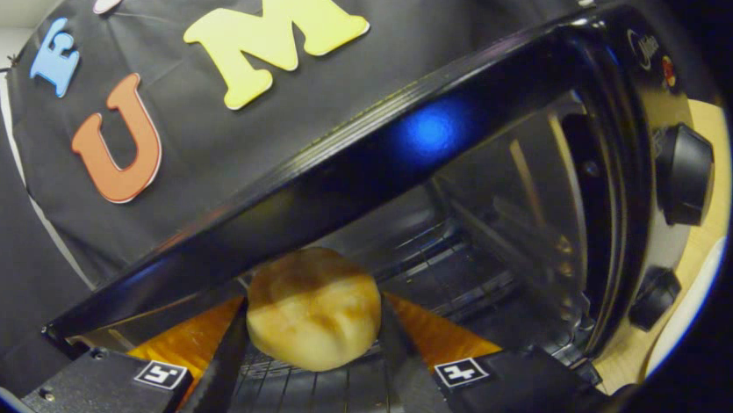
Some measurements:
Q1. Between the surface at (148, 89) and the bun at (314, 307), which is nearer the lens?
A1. the bun at (314, 307)

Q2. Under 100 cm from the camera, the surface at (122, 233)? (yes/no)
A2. yes

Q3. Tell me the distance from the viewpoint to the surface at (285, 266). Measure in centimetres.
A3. approximately 13.9 cm

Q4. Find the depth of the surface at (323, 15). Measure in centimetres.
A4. approximately 44.2 cm

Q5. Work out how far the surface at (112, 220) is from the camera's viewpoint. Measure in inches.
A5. approximately 19.8 in

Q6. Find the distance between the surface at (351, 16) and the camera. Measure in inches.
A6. approximately 17.4 in

